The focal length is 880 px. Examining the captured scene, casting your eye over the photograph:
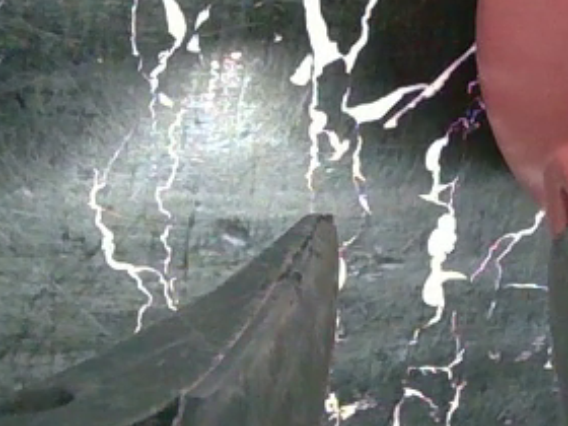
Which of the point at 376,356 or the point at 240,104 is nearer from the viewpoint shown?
the point at 240,104

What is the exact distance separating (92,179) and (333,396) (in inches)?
3.79

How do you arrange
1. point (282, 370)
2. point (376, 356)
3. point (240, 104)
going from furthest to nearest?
1. point (376, 356)
2. point (240, 104)
3. point (282, 370)

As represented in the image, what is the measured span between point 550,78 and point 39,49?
0.342ft

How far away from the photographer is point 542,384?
0.282 m

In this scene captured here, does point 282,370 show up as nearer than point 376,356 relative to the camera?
Yes

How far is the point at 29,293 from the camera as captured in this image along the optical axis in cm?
21.2

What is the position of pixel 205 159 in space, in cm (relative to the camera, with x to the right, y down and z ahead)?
(-1.7, -1.3, 21.1)

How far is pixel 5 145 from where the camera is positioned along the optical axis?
0.640ft

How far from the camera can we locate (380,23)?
0.209 metres

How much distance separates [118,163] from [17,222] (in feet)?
0.079

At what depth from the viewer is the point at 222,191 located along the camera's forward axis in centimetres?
21.6

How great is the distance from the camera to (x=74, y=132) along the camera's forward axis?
0.199 m

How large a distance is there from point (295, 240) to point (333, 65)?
87 millimetres

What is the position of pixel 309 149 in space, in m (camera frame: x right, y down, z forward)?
(0.007, -0.016, 0.217)

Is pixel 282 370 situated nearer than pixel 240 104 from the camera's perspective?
Yes

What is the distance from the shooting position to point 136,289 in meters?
0.221

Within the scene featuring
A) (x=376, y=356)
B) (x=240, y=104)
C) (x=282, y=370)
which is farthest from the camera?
(x=376, y=356)

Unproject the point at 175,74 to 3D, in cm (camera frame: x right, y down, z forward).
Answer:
(-2.3, -3.1, 19.9)

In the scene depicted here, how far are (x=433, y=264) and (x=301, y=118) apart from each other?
0.204 ft

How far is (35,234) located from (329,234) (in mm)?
85

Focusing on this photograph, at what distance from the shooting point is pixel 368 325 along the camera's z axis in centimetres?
24.8

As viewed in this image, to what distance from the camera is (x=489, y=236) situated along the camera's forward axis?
0.248 meters
